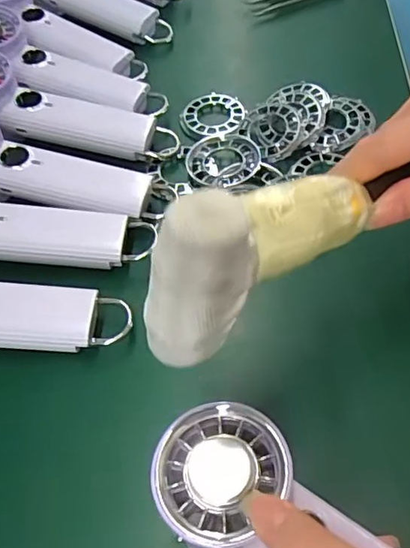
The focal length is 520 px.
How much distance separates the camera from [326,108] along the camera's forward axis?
1.430ft

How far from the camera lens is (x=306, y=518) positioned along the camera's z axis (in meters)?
0.204

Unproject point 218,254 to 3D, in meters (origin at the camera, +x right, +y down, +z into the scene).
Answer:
(0.005, -0.006, 0.163)

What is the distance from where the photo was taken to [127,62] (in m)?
0.489

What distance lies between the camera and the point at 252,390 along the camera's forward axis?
1.055 ft

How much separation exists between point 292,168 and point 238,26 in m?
0.232

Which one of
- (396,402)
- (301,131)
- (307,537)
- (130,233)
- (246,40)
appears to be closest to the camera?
(307,537)

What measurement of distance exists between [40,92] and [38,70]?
1.37 inches

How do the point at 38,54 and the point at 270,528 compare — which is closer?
the point at 270,528

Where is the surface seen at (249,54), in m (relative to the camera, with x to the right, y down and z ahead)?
(0.048, -0.232, 0.548)

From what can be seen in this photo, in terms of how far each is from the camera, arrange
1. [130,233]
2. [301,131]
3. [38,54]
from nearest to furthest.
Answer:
[130,233]
[301,131]
[38,54]

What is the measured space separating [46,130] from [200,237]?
1.008ft

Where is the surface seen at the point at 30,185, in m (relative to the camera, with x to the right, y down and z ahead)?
(-0.125, -0.063, 0.384)

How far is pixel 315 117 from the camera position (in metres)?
0.425

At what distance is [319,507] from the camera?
238 mm

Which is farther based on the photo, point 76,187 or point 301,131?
point 301,131

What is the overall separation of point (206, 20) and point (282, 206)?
1.433 ft

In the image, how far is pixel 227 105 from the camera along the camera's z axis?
46.7 centimetres

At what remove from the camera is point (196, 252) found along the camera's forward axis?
0.161 m

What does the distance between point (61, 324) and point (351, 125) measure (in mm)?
281

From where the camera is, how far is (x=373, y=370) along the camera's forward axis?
314mm

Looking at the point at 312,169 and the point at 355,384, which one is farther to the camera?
the point at 312,169

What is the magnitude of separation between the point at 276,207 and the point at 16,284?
20.5 cm
